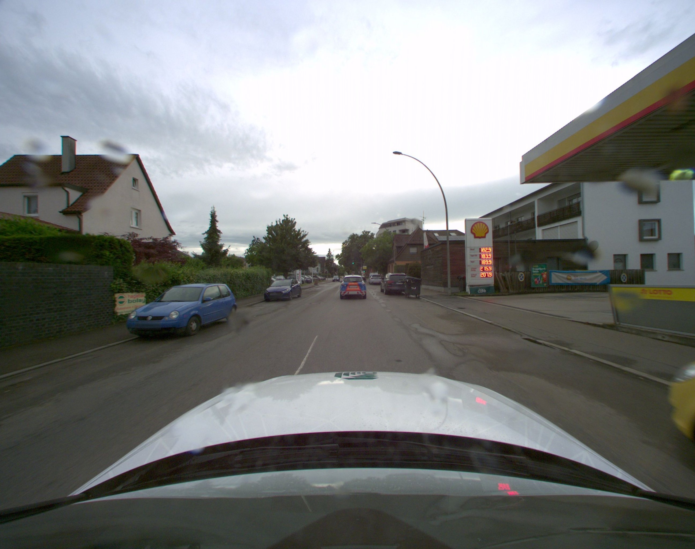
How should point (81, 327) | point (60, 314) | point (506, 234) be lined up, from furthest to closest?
point (506, 234), point (81, 327), point (60, 314)

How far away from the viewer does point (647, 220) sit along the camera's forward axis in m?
19.7

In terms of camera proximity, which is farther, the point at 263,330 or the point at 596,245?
the point at 596,245

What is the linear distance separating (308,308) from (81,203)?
16.1 metres

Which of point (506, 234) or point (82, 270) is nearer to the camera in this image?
point (82, 270)

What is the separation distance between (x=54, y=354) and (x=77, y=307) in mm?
2523

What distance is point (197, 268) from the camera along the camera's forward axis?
15.3 metres

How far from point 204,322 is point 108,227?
15.5 meters

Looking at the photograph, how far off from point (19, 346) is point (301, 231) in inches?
1060

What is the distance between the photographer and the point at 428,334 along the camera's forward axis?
664cm

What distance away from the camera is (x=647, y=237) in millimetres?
19825

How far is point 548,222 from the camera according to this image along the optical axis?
23934 millimetres

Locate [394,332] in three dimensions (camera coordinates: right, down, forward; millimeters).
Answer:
(1099, 1550, 6873)

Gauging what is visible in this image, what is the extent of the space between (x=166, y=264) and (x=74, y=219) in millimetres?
9248

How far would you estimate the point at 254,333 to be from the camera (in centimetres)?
753

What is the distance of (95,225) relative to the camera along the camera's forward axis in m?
16.3

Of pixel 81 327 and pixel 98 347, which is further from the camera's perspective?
pixel 81 327

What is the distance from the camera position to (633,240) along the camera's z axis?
19930 millimetres

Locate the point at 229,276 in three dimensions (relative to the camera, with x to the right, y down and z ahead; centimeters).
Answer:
(-775, 21, 1641)

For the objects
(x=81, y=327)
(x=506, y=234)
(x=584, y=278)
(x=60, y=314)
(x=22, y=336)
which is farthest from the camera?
(x=506, y=234)

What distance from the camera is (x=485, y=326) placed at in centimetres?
787

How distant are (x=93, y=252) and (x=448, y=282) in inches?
690

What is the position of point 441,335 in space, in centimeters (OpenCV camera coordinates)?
(224, 155, 655)
